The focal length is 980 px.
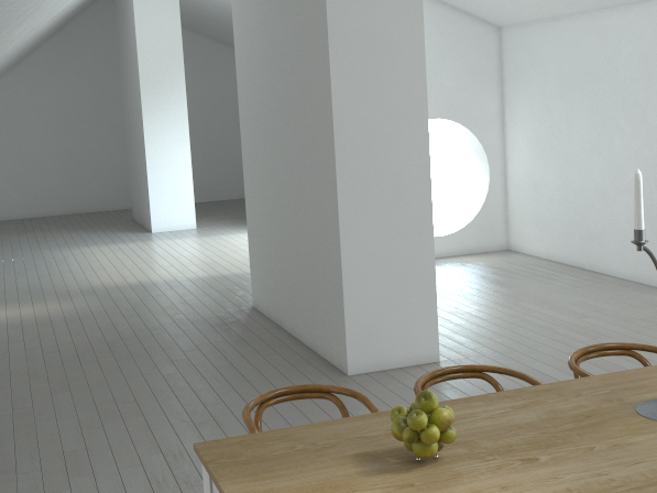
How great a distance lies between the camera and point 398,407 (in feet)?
10.1

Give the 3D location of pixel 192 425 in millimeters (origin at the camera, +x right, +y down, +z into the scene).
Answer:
(-830, 1087, 5970)

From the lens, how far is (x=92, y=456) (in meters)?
5.54

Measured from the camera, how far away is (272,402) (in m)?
4.08

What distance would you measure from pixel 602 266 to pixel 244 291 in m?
3.65

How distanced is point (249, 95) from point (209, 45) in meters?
11.0

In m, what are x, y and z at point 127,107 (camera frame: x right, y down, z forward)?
(-3.43, -2.38, 16.54)

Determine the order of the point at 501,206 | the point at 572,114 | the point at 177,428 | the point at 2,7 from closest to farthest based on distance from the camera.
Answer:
the point at 177,428, the point at 2,7, the point at 572,114, the point at 501,206

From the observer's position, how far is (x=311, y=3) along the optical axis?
6.72 m

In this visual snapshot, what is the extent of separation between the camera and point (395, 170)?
675 cm

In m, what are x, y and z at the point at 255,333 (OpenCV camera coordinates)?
(-0.61, 0.73, 8.20)

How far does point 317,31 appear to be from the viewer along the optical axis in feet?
21.9

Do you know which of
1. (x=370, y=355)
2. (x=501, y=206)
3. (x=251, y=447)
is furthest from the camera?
(x=501, y=206)

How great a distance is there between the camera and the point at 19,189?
18.4 metres

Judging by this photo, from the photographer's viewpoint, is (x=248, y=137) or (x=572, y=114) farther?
(x=572, y=114)

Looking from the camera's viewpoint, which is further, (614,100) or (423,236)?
(614,100)

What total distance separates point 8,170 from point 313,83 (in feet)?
42.1

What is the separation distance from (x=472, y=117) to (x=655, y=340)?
4677mm

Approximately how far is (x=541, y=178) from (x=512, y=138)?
76 centimetres

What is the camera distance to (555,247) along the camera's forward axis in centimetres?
1069

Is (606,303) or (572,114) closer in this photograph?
(606,303)

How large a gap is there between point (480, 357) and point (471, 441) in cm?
398

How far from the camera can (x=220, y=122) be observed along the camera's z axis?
19.5 m
